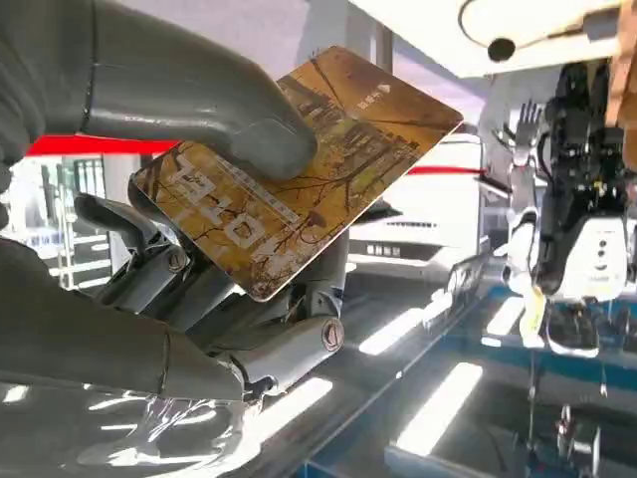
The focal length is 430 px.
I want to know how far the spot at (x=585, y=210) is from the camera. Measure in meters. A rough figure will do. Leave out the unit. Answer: 1.93
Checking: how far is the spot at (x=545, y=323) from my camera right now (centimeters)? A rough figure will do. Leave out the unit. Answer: 209
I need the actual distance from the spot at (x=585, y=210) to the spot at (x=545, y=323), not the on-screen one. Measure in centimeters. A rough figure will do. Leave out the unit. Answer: 56
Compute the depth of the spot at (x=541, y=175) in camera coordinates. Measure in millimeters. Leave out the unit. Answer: 2000
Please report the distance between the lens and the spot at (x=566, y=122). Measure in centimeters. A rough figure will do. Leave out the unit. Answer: 189
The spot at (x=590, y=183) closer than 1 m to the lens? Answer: No.
